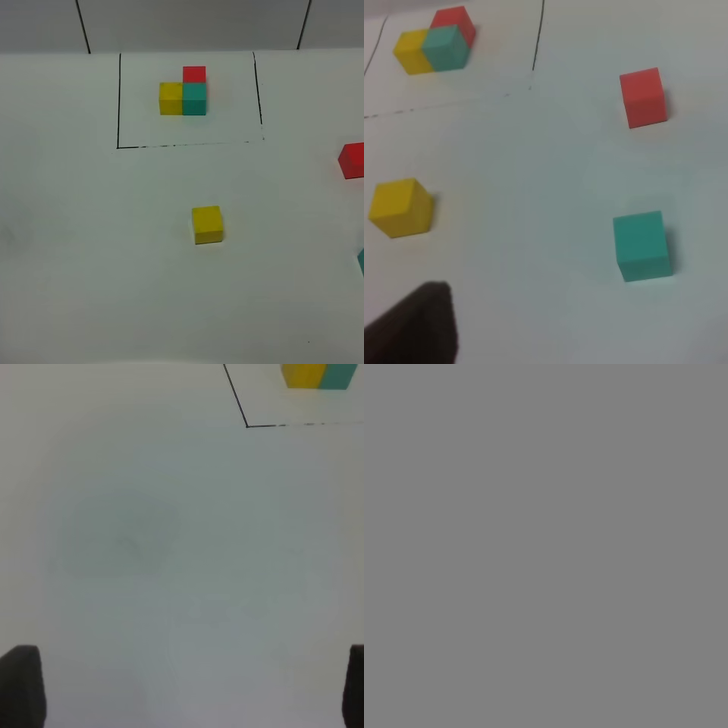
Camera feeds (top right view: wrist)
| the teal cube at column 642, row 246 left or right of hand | right |
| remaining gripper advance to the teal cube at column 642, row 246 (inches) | 8.1 |
